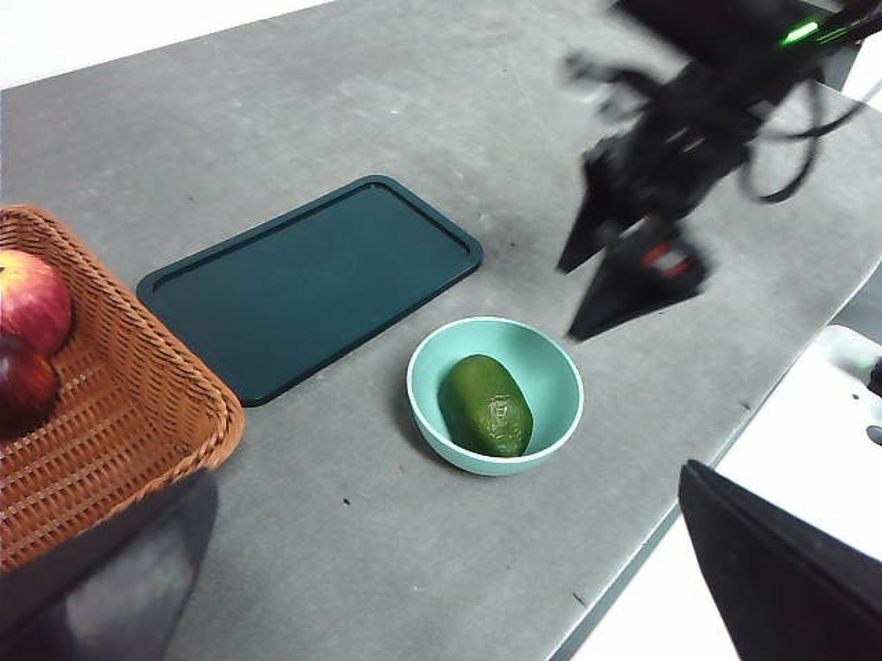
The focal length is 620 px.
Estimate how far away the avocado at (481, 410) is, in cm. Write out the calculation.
Actual size ≈ 5.9 cm
Edges: (446, 425), (523, 394)
Size in the image = √((523 − 446)² + (425 − 394)²) = 83 px
Depth = focal length × actual size / size in the image = 620 × 5.9 / 83 = 44.1 cm
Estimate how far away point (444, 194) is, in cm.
64.1
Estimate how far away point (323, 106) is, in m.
0.726
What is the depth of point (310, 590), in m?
0.374
